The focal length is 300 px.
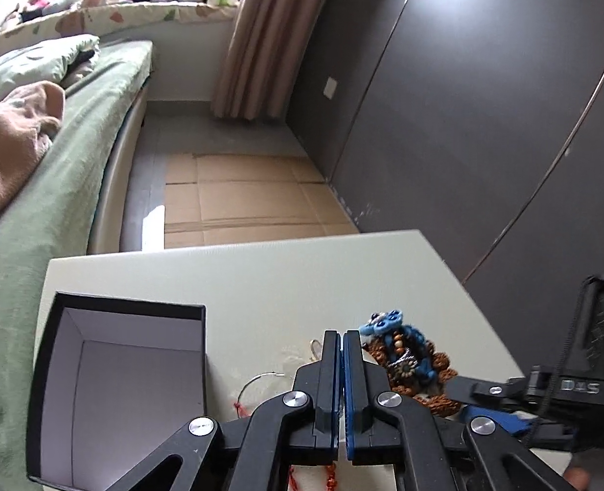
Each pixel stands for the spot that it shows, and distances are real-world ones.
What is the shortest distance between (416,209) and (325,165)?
58.2 centimetres

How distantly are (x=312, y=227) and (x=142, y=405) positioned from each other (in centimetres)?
93.0

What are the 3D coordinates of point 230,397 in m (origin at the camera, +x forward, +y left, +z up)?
(0.186, 0.052, -0.104)

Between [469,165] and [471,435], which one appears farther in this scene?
[469,165]

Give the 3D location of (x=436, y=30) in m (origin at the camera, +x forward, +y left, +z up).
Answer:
(0.678, -0.380, 0.669)

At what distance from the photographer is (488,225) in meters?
0.62

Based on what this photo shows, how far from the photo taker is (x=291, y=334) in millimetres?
237

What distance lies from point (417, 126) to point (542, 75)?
420 millimetres

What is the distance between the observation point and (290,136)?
1.61 meters

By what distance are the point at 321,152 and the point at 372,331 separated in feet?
4.02

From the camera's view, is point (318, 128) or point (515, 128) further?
point (318, 128)

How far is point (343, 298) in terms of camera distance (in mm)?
277

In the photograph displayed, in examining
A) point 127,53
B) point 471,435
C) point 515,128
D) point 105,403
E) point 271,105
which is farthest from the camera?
point 271,105

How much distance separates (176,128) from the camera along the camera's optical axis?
1.39 metres

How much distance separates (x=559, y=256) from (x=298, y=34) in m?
1.49

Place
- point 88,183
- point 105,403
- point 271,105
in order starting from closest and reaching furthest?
point 105,403 → point 88,183 → point 271,105

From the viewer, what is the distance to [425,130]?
2.576 ft

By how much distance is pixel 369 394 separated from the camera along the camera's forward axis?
7.9 cm

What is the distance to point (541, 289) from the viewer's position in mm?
492

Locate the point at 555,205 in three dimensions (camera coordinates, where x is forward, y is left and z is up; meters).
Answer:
(0.455, -0.516, 0.092)

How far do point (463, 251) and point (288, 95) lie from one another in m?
1.33

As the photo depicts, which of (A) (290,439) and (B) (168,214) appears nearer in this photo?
(A) (290,439)

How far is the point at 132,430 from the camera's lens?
0.479 feet
